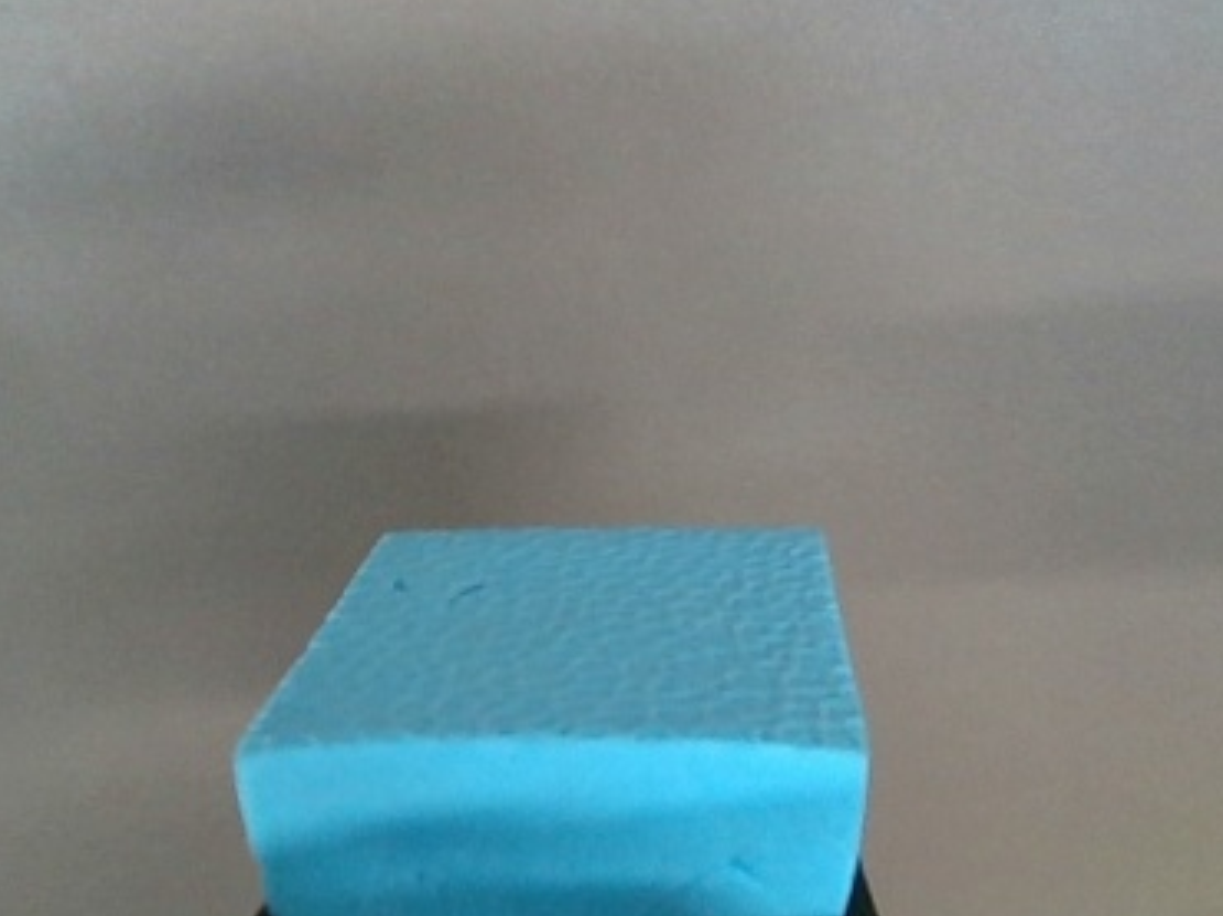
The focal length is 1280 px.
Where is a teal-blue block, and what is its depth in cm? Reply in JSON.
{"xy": [553, 768], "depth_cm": 11.3}
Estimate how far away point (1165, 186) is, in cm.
27.3
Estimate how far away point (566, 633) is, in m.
0.132
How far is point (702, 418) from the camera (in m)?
0.293
